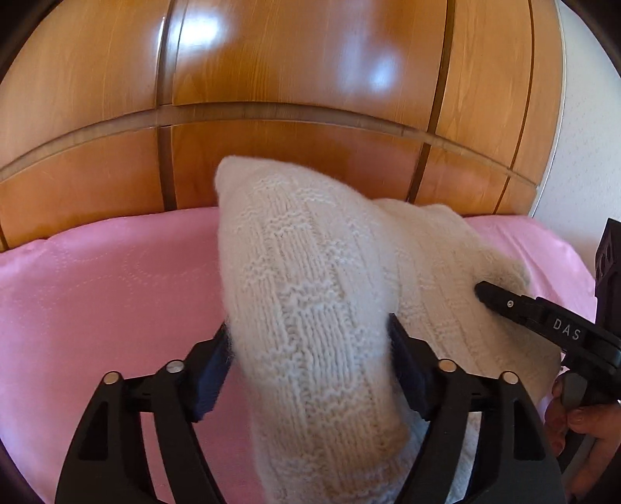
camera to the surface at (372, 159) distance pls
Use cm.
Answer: ~31.2 centimetres
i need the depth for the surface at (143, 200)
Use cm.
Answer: ~23.9 centimetres
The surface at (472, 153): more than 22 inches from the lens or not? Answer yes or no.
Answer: No
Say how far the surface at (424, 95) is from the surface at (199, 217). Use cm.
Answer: ~35.1 centimetres
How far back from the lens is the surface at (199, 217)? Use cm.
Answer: ~26.0 centimetres
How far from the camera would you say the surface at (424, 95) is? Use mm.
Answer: ~263 millimetres
